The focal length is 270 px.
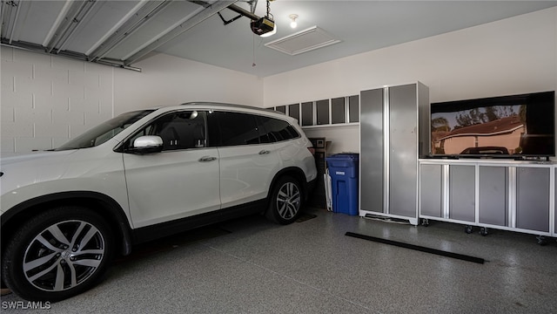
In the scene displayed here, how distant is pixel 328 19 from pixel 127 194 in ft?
10.8

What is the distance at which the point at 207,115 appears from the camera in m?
3.21

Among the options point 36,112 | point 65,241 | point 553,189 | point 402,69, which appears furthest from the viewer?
point 402,69

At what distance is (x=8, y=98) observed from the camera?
3.54 meters

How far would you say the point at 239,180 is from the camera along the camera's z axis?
336 centimetres

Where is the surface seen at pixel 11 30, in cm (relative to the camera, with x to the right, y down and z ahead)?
(-309, -146, 317)

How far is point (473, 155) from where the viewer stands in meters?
3.70

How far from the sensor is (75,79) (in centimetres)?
406

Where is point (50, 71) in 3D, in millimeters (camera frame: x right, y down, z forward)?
(-3192, -1202, 3840)

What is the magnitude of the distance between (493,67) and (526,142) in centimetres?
122

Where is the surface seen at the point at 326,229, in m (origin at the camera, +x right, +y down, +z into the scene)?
(0.68, 1.03, 3.87)

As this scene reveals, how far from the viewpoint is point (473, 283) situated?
2330mm

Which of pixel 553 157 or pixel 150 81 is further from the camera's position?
pixel 150 81

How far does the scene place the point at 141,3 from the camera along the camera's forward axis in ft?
8.87

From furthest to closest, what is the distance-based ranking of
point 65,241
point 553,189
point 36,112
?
point 36,112 > point 553,189 > point 65,241

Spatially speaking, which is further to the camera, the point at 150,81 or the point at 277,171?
the point at 150,81

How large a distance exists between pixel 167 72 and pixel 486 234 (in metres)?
5.60

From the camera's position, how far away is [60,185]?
6.94 ft

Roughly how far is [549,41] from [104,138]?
17.6 ft

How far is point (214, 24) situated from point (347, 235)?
343cm

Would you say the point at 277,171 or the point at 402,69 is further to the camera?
the point at 402,69

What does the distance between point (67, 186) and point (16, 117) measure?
95.4 inches

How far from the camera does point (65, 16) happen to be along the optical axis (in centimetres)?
291
